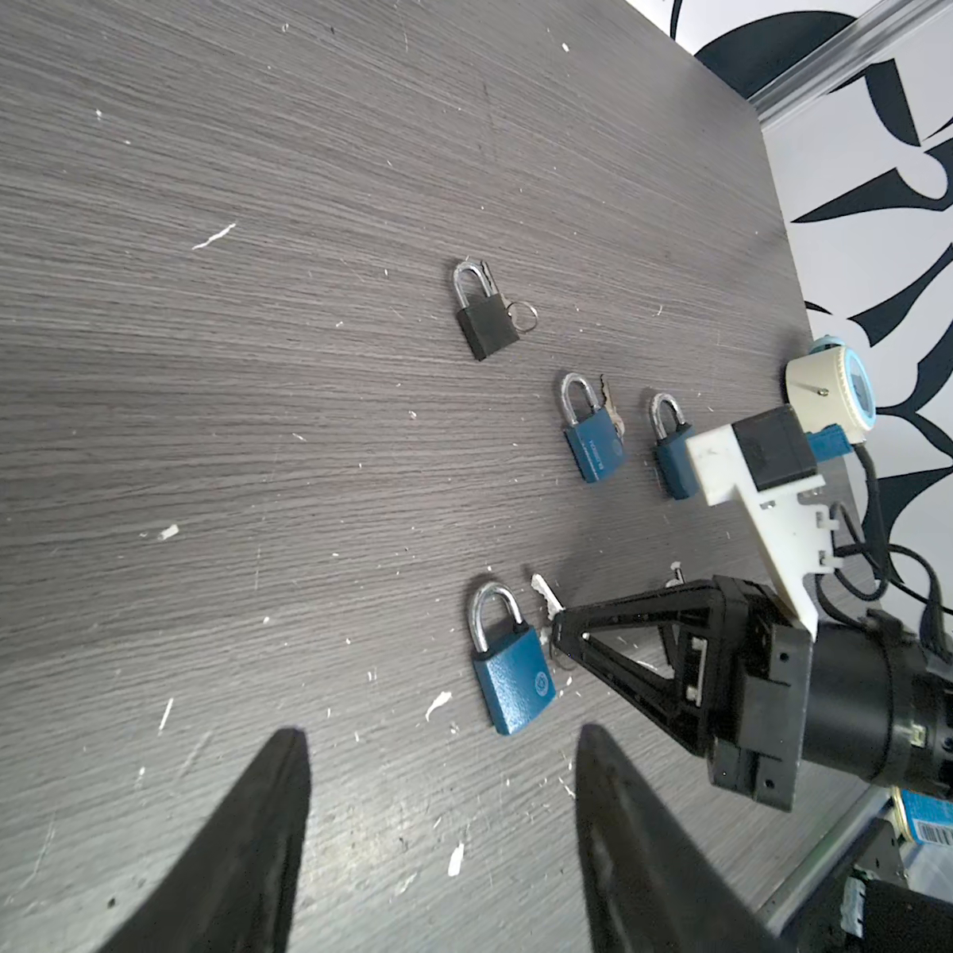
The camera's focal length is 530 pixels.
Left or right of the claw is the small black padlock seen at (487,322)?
The answer is right.
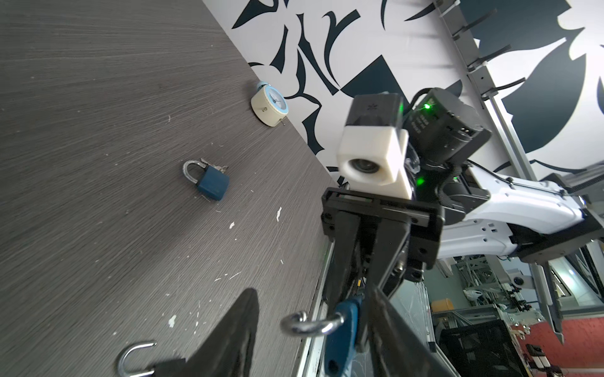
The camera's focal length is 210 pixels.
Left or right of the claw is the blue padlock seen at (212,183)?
The answer is left.
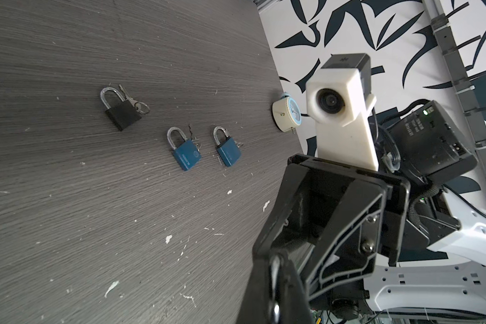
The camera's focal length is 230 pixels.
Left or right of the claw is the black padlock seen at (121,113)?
The answer is left.
